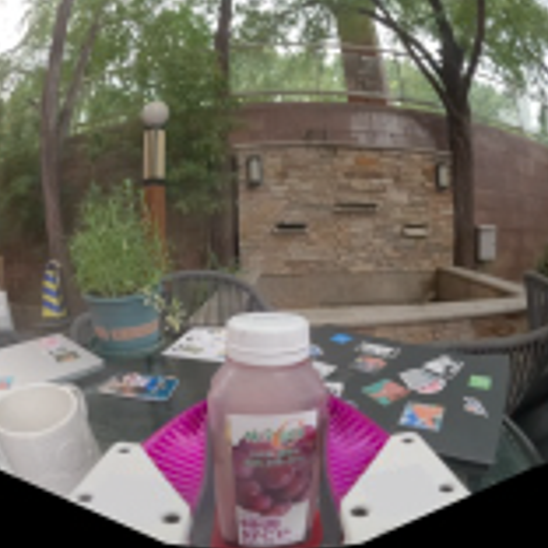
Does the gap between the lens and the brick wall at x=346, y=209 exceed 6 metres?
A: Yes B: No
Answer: B
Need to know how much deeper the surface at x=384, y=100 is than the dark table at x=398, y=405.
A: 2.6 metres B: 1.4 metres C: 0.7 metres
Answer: A
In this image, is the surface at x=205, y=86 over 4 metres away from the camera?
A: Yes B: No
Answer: B
